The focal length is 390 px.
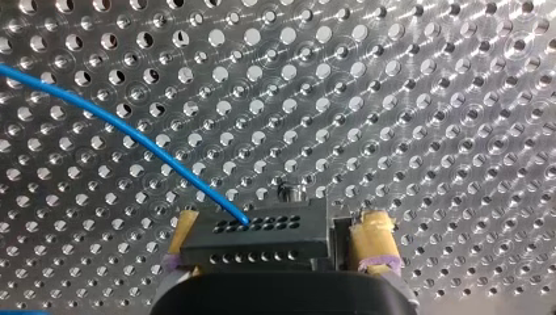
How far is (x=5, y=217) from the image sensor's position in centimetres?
30.8

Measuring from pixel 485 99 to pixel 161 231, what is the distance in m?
0.266

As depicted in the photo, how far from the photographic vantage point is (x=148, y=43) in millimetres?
261

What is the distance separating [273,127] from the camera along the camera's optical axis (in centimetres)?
28.8

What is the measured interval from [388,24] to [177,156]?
174 millimetres

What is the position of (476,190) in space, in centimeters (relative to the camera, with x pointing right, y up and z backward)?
(15.7, -1.8, -31.5)

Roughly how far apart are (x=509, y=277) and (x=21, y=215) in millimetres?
414

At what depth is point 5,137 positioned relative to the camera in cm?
28.1

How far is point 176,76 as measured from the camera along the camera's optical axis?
27.0cm

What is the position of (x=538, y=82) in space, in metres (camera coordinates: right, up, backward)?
(0.182, 0.061, -0.279)

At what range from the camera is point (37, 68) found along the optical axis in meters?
0.264

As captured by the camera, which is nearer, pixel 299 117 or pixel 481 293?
pixel 299 117

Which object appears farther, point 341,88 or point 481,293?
point 481,293

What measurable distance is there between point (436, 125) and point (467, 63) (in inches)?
1.83

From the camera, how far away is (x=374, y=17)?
25.8 cm

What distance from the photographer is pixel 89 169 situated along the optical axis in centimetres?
29.6

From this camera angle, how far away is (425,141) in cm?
29.6

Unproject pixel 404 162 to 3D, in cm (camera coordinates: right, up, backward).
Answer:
(9.6, 0.5, -30.2)

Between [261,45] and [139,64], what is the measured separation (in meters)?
0.083

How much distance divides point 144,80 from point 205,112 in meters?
0.045

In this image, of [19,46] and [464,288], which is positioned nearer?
[19,46]
